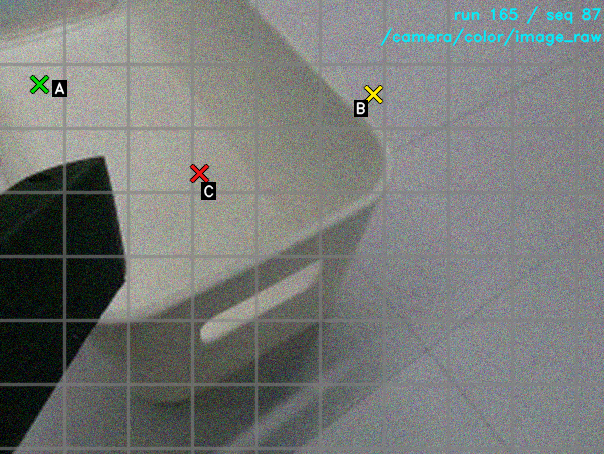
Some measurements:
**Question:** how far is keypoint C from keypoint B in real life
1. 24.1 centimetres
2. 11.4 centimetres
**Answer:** 2.

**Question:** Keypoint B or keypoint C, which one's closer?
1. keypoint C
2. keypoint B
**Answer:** 1.

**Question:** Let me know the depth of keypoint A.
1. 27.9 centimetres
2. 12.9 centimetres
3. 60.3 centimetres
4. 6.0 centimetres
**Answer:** 1.

